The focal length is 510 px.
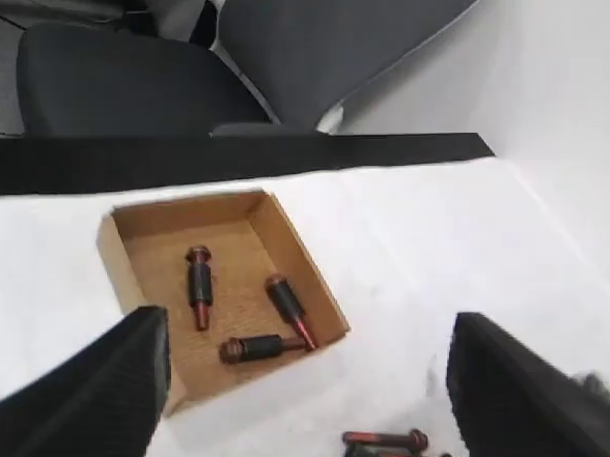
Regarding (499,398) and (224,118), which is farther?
(224,118)

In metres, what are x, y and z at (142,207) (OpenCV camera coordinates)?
(-0.124, -0.016, 0.393)

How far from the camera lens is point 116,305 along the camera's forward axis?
1.233 feet

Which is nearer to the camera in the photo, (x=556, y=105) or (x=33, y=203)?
(x=33, y=203)

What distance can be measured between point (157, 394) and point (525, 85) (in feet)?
2.787

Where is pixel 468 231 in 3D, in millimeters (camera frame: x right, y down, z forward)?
(208, 4, 656)

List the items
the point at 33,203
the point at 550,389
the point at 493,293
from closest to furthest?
1. the point at 550,389
2. the point at 33,203
3. the point at 493,293

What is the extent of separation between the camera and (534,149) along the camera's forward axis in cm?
82.6

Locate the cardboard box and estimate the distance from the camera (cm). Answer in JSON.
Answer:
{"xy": [118, 253], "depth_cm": 36.0}

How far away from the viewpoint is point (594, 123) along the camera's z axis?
2.477 feet

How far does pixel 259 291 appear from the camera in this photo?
17.50 inches

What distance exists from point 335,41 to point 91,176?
1.995 feet

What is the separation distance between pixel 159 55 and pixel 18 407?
1.082 meters

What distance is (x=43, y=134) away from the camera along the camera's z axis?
2.817ft

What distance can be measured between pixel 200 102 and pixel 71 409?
100.7 centimetres

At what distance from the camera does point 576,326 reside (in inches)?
25.36

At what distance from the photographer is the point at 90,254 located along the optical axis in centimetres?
38.9

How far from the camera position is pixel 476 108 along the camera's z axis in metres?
0.890
